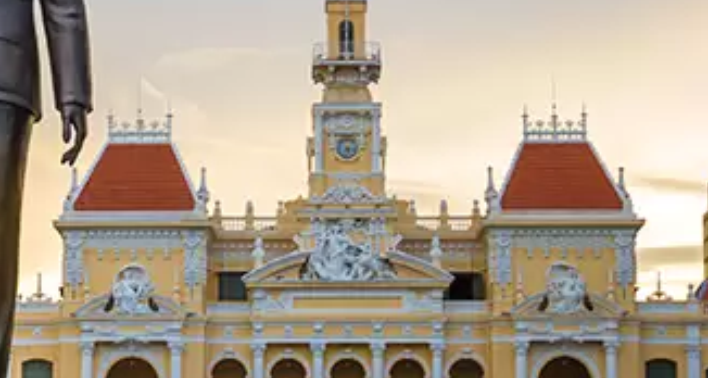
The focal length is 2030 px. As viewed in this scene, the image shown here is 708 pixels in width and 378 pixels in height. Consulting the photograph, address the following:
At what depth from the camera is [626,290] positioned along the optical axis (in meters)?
59.9

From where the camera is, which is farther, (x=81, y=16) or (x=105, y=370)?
(x=105, y=370)

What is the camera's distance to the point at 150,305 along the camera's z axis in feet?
193

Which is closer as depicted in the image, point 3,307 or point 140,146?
point 3,307

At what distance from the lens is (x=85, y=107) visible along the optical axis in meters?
10.4

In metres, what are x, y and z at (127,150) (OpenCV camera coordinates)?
(-7.09, -1.18, 63.21)

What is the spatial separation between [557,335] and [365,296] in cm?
558

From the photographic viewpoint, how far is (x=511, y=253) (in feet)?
198

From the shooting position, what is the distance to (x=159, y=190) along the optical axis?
61666mm

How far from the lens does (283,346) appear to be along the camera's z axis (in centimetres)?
5878

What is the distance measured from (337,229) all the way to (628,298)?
872 cm

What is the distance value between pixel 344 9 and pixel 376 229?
7726mm

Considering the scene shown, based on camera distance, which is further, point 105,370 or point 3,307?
point 105,370

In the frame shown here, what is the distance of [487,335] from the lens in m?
59.4

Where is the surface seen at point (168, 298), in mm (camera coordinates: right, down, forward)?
(-5370, 3175, 58667)

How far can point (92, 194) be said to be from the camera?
201 ft

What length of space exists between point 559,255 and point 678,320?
3.93 metres

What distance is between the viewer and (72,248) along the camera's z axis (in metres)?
60.0

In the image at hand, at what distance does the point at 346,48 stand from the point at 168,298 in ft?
33.1

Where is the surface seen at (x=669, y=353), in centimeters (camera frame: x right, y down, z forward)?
(921, 478, 6003)

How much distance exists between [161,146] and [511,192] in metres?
11.0
